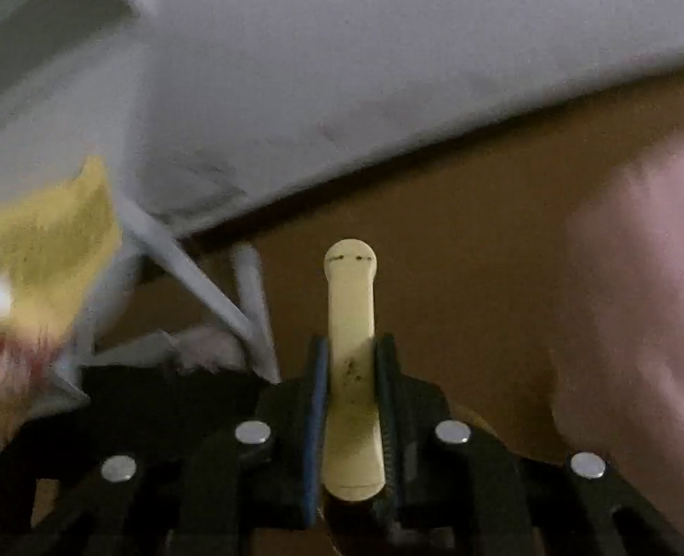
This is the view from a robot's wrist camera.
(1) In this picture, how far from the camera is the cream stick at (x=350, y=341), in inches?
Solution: 4.8 in, roughly.
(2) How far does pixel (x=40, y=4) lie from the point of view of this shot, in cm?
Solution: Its depth is about 36.9 cm.
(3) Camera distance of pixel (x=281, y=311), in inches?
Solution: It's 39.7 in away.
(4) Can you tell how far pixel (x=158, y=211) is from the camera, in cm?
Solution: Approximately 97.0 cm.
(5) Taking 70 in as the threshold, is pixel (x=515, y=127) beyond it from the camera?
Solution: Nope.
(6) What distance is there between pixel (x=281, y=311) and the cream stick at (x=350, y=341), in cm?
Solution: It's about 90.1 cm.
